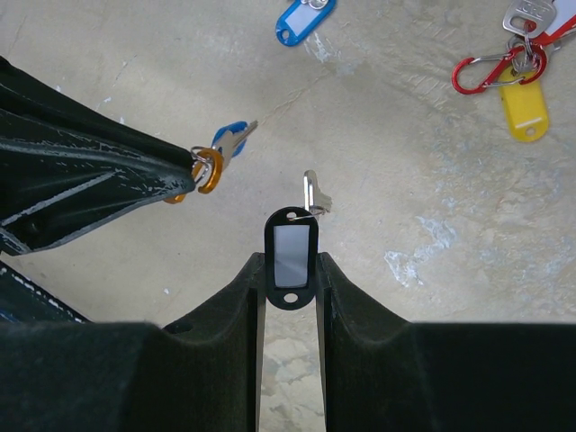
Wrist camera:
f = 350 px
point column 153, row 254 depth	34.3 cm.
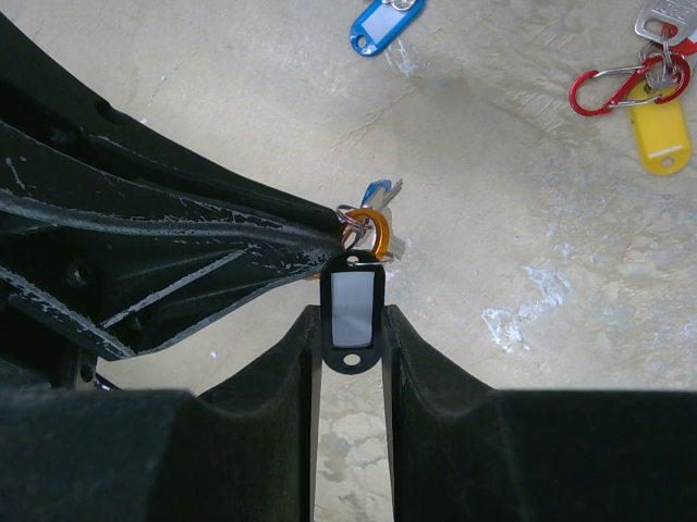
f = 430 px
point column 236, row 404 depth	6.7 cm.
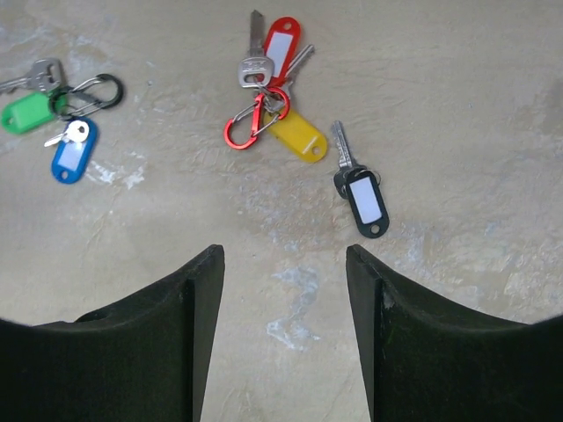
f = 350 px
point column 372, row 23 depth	23.2 cm.
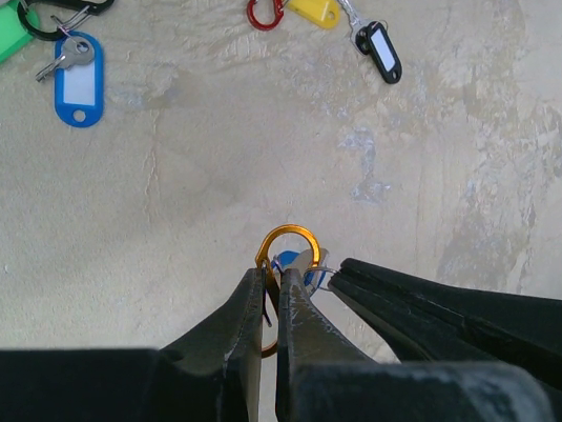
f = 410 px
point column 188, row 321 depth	24.2 cm.
